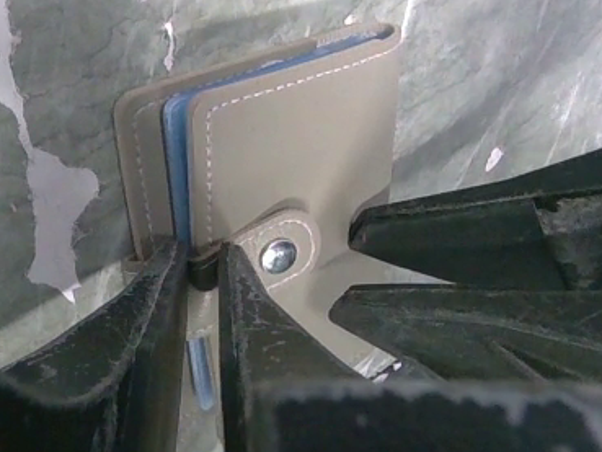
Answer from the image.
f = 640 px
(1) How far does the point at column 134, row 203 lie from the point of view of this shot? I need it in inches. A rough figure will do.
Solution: 6 inches
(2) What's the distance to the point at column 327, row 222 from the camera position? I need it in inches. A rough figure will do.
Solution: 7 inches
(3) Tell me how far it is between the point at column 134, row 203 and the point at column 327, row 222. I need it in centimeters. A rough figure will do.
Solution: 5 centimeters
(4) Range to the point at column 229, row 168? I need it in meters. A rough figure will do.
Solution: 0.14 meters
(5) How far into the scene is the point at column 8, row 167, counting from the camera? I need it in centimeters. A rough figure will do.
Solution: 12 centimeters
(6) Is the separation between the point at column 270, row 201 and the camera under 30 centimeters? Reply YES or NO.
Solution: YES
